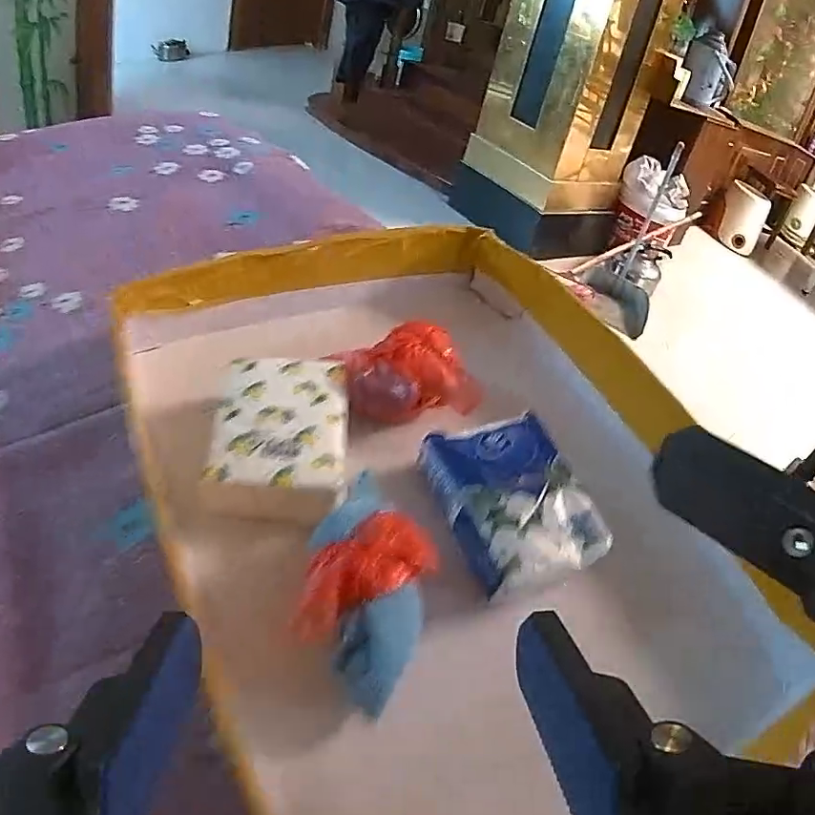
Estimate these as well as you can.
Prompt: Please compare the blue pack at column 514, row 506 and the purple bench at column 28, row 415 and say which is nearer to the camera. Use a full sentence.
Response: Comparing the blue pack at column 514, row 506 with the purple bench at column 28, row 415, the nearer to the camera is the blue pack.

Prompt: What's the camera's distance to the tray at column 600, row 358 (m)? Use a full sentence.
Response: The depth of the tray at column 600, row 358 is 0.295 metres.

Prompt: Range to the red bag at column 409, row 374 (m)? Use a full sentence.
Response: Seen from the camera, the red bag at column 409, row 374 lies at a depth of 0.262 metres.

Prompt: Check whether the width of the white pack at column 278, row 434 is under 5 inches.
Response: yes

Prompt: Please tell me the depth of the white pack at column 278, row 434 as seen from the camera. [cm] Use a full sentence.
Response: The white pack at column 278, row 434 is at a depth of 23.4 centimetres.

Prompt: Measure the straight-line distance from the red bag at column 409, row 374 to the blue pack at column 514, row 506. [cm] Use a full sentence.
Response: Measured in 3D, the distance from the red bag at column 409, row 374 to the blue pack at column 514, row 506 is 7.9 centimetres.

